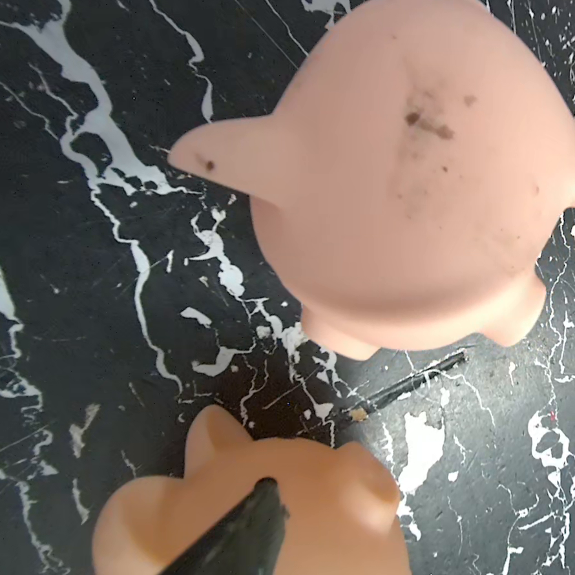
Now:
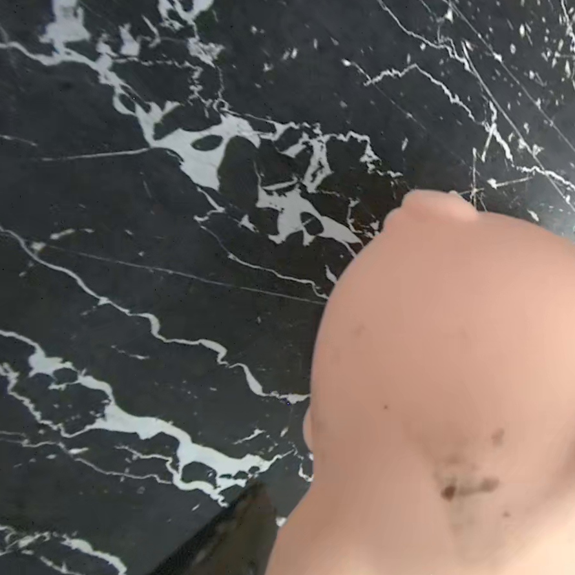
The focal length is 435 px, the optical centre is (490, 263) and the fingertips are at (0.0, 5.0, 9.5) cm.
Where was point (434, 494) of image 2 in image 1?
[400, 113]
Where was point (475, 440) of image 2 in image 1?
[452, 90]
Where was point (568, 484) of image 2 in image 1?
[499, 183]
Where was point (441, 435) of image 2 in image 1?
[429, 71]
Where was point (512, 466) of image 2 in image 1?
[468, 131]
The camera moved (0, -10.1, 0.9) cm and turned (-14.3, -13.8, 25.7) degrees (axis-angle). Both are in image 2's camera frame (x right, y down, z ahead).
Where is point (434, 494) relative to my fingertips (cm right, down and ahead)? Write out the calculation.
Same point in image 1: (400, 113)
Lens distortion: small
With the camera's turn undone = (400, 113) rotated by (14.3, 13.8, -25.7) degrees = (414, 27)
Shift in y = 27 - 494 = -467 px
Pixels from centre = 27 - 263 = -236 px
Depth = (focal length * move down - pixels from centre * move ahead) / shift = (435 * (-10.1) - (-236) * 0.9) / (-467) = (-4393.5 - (-212.4)) / (-467) = -4181.1 / (-467) = 9.0 cm
Right of the camera: about -1.2 cm
Down from the camera: about 4.5 cm
Offset = (right, down, depth) - fingertips = (-1.2, 4.5, 9.0) - (0.0, 5.0, 9.5) = (-1.2, -0.5, -0.5) cm
Would the fingertips close on that exact spot? yes
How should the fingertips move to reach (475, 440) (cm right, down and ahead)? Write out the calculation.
Same point in image 1: (452, 90)
Lens distortion: small
With the camera's turn undone = (452, 90) rotated by (14.3, 13.8, -25.7) degrees = (449, -30)
Shift in y = -30 - 440 = -470 px
Pixels from centre = -30 - 263 = -293 px
Depth = (focal length * move down - pixels from centre * move ahead) / shift = (435 * (-10.1) - (-293) * 0.9) / (-470) = (-4393.5 - (-263.7)) / (-470) = -4129.8 / (-470) = 8.8 cm
Right of the camera: about -0.3 cm
Down from the camera: about 3.4 cm
Offset = (right, down, depth) - fingertips = (-0.3, 3.4, 8.8) - (0.0, 5.0, 9.5) = (-0.3, -1.6, -0.7) cm
Would the fingertips close on that exact spot? no
